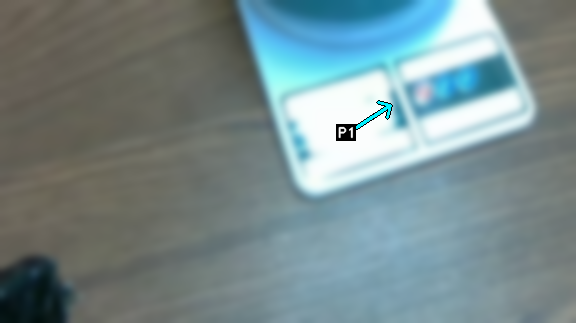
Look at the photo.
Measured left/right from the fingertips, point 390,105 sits 2.7 centimeters to the right.
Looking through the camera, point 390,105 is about 34.8 centimeters away.
